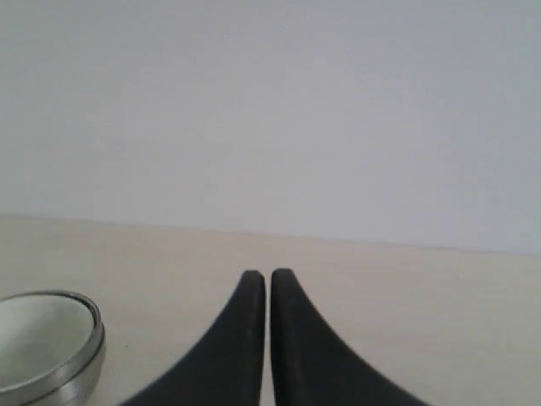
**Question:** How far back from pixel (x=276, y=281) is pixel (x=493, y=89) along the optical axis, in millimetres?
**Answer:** 491 millimetres

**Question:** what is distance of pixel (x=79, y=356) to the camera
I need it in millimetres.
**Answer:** 366 millimetres

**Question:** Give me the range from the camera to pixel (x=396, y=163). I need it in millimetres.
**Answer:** 666 millimetres

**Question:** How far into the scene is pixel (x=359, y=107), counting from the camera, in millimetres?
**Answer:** 639 millimetres

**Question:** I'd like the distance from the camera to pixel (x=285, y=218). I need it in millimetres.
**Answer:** 735 millimetres

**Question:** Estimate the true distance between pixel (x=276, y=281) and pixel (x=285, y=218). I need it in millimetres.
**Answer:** 624 millimetres

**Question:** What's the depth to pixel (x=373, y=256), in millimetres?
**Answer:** 687 millimetres

